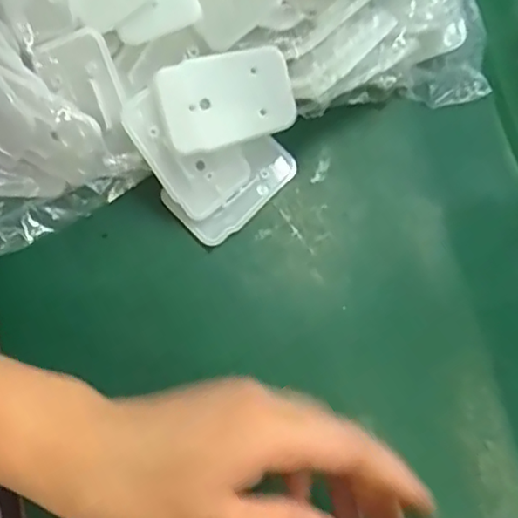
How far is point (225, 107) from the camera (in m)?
0.288
